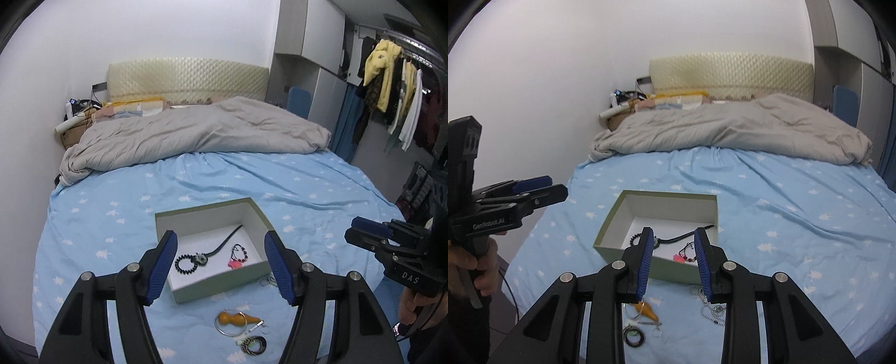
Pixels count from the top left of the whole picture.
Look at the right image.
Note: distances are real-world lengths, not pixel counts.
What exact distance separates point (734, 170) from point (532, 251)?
792 mm

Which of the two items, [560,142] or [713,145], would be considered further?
[560,142]

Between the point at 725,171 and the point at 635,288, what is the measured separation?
1.956 feet

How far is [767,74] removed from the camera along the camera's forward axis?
1275 millimetres

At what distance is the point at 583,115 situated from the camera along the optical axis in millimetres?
1330

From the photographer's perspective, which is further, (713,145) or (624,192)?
(713,145)

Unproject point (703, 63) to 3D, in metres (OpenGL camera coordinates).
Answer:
(0.309, 1.180, -1.413)

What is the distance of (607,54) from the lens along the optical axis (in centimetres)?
148.4

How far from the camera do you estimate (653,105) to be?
4.779ft

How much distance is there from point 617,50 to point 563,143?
50.81 inches

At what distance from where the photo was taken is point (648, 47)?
1472 mm

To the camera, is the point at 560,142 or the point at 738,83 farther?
the point at 738,83

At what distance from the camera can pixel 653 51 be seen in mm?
1493

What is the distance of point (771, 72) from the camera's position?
49.20 inches

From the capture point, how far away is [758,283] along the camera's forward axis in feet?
0.220

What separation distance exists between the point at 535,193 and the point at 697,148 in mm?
700

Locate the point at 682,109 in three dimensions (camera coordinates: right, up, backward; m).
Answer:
(0.083, 0.563, -1.279)

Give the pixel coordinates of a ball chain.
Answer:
(710, 308)
